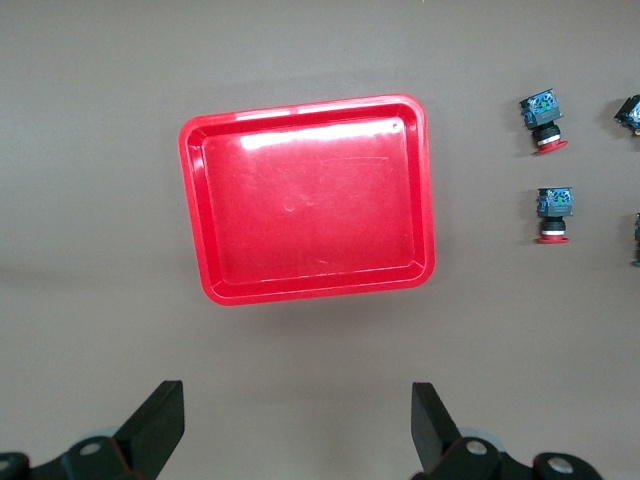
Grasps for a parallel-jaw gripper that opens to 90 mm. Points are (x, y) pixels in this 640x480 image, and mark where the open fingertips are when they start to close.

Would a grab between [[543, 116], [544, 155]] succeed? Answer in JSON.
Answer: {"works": false, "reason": "finger_hits_object"}

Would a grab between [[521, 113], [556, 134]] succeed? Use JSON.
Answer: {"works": false, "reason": "finger_hits_object"}

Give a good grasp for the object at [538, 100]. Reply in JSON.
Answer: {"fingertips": [[513, 130], [562, 113]]}

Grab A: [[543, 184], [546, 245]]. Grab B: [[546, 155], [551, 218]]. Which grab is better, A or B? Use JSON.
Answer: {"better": "A", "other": "finger_hits_object"}

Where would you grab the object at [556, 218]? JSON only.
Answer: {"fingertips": [[530, 218], [567, 219]]}

